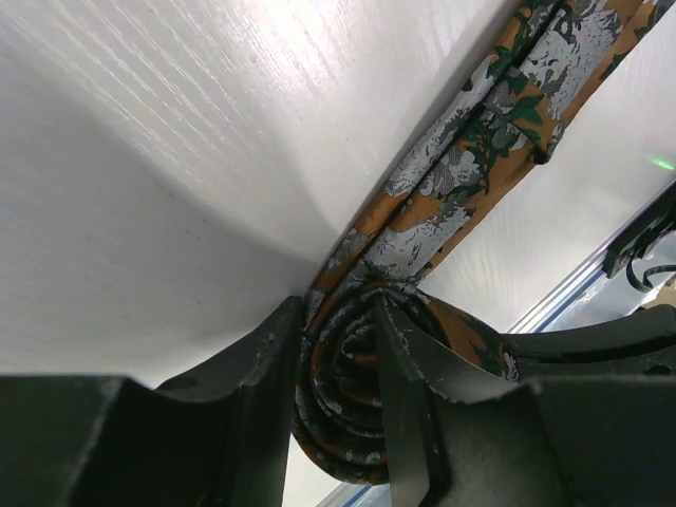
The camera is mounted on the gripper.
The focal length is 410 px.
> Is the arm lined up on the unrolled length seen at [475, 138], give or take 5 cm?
No
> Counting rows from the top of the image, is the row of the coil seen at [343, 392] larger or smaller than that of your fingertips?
Larger
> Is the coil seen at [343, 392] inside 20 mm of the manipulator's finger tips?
No
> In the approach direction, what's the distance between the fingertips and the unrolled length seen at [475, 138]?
35 mm
